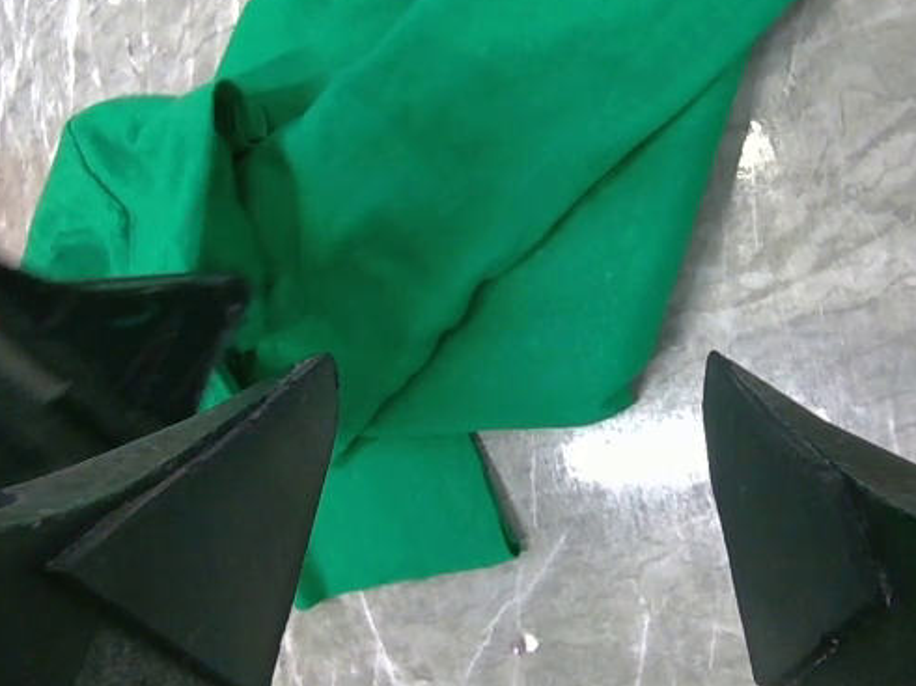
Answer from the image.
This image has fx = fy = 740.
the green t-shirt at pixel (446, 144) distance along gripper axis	4.7 inches
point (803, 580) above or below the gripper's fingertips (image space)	Below
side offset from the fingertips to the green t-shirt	Left 1.2 inches
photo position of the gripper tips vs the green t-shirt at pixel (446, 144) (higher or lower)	Lower
